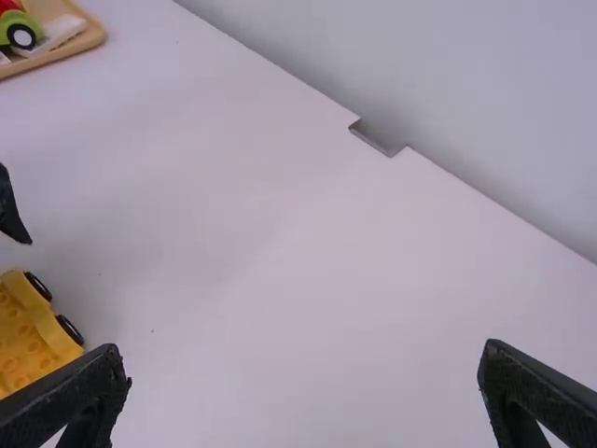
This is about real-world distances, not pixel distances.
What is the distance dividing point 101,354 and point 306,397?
0.641 ft

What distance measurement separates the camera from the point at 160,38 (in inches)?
19.90

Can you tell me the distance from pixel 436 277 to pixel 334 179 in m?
0.136

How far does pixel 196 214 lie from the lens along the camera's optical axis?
0.336 meters

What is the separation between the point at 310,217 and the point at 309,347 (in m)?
0.122

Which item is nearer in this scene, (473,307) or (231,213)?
(473,307)

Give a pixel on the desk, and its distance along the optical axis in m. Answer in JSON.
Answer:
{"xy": [281, 243], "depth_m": 0.324}

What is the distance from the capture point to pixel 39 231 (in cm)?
31.4

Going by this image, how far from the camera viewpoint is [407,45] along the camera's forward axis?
372 mm

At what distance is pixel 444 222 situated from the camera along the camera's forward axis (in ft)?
1.152

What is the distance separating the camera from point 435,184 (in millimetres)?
380

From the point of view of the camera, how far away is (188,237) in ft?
1.053

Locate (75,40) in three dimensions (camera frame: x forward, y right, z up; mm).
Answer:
(476, -295, 247)

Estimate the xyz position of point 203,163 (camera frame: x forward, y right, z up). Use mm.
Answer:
(373, -98, 66)

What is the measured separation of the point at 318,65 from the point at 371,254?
0.277 meters

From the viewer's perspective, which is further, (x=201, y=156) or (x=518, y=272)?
(x=201, y=156)

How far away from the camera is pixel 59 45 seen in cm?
46.5

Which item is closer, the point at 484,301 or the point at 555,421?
the point at 555,421
